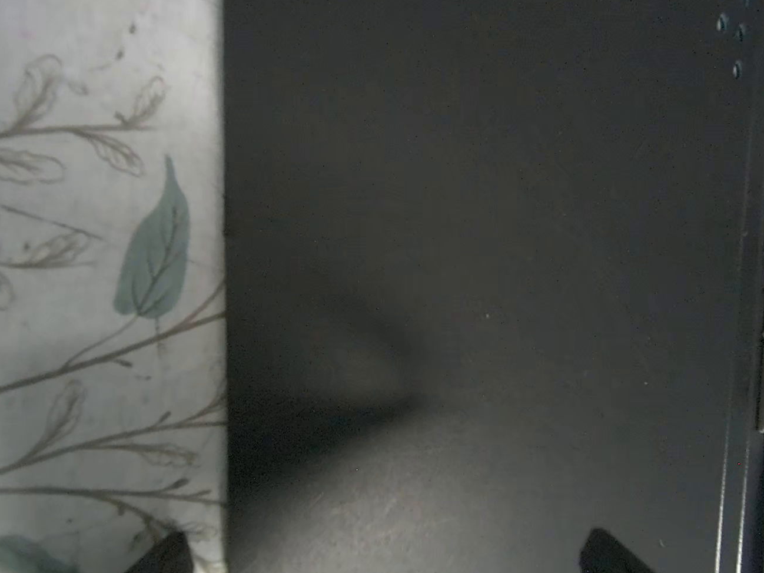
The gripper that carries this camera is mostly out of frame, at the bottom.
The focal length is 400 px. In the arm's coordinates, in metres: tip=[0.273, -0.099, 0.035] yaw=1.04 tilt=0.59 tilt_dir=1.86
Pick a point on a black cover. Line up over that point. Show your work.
Black cover: at (492, 280)
Going straight down, the gripper lands at: (347, 509)
Error right in the picture ≈ 0.051 m
Error up in the picture ≈ 0.063 m
Picture right, in the arm's axes = (cos(yaw), sin(yaw)) = (cos(1.04), sin(1.04)) = (0.506, 0.862)
Picture up, in the arm's axes = (-sin(yaw), cos(yaw)) = (-0.862, 0.506)
Move = error right × picture right + error up × picture up = 0.051 × (0.506, 0.862) + 0.063 × (-0.862, 0.506) = (-0.029, 0.076) m
New position = tip + move = (0.273, -0.099) + (-0.029, 0.076) = (0.244, -0.023) m
Distance to move = √((-0.029)² + 0.076²) = 0.081 m
Lined up already (within 0.02 m)? 0.081 ≥ 0.02, so no
